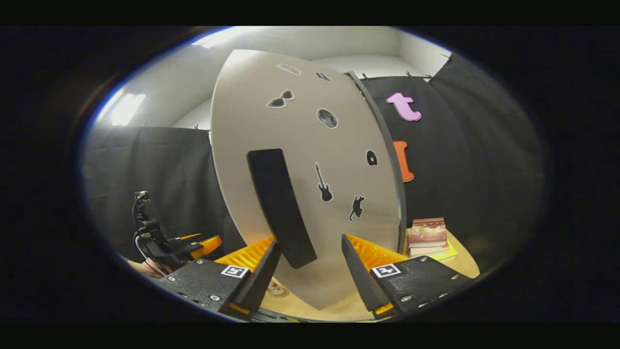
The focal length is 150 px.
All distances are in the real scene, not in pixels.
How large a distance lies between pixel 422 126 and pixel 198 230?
7.071 ft

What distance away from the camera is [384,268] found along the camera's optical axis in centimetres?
6.8

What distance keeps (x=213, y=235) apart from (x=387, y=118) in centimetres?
183.9

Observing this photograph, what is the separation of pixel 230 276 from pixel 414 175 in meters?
0.991

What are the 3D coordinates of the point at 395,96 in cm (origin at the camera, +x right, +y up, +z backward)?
(59.8, 71.3, -66.6)

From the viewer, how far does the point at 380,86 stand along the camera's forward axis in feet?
2.272

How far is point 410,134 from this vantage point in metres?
0.700

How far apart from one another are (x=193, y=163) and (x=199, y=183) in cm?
22.9

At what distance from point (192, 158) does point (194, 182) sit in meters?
0.255

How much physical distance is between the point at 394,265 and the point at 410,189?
2.988 ft

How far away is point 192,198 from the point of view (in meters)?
1.018

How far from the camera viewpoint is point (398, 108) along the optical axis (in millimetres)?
688

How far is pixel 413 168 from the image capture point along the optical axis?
0.737 m

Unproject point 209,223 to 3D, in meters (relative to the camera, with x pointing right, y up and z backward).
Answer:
(-0.970, -0.401, -1.092)

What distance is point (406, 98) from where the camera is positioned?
634mm

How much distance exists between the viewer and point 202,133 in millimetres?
948

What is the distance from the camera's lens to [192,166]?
97.1 centimetres

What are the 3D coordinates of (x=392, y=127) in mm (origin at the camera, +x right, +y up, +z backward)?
(525, 423, -746)
